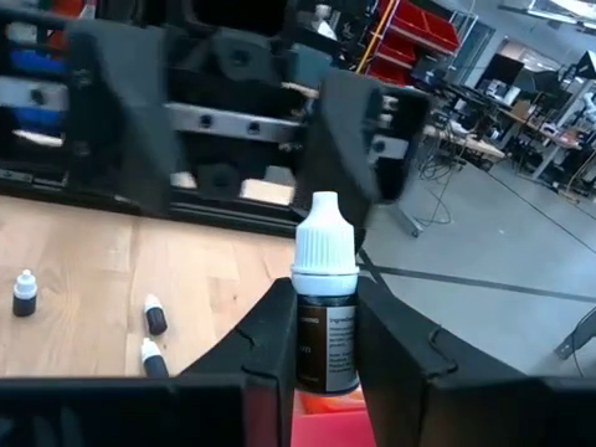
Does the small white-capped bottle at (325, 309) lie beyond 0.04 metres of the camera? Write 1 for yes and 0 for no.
1

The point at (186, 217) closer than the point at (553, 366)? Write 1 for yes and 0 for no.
1

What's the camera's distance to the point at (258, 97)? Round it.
0.17 metres

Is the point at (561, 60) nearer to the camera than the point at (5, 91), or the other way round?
the point at (5, 91)

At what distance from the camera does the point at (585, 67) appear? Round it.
5.30 metres

